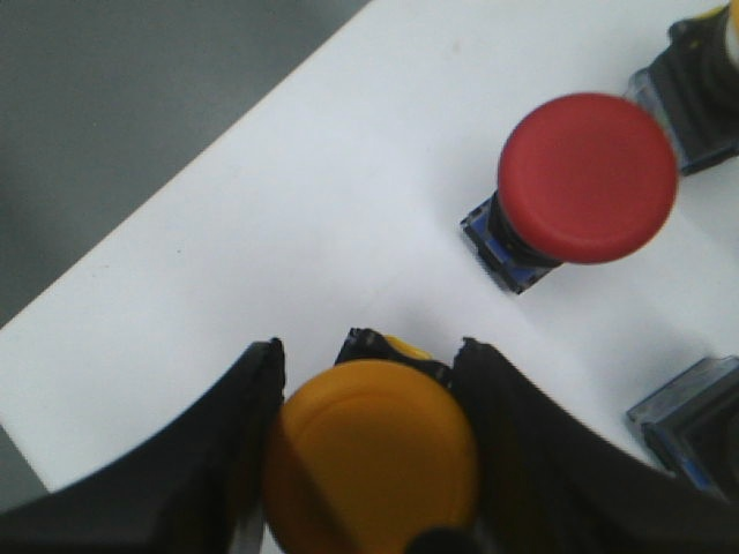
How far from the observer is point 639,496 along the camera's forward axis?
6.9 centimetres

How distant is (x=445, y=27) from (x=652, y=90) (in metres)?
0.076

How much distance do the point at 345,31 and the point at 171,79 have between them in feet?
2.751

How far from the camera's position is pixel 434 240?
201mm

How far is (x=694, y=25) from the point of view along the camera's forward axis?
0.158 m

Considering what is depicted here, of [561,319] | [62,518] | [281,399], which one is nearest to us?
[62,518]

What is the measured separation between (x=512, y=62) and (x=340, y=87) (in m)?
0.063

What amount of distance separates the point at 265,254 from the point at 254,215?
1.5 cm

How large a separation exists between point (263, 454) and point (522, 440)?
0.157 ft

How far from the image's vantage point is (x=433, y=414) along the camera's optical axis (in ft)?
0.336

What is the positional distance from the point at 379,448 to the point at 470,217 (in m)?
0.096

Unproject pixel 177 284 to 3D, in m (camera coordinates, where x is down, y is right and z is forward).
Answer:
(0.012, -0.070, 0.206)

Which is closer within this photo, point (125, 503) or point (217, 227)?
point (125, 503)

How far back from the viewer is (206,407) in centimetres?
9.2

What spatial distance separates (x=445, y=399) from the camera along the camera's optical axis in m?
0.105

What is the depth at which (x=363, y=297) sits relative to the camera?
20.1 centimetres

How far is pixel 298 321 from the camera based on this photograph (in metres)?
0.201

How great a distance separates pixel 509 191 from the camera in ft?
0.416

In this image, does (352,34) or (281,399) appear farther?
(352,34)

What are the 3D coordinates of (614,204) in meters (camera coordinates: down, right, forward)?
(-0.010, 0.053, 0.123)

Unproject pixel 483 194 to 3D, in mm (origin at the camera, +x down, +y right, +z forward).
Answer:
(-20, 40, 202)

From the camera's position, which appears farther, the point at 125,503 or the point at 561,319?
the point at 561,319

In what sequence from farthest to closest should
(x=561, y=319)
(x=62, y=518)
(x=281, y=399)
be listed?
(x=561, y=319)
(x=281, y=399)
(x=62, y=518)
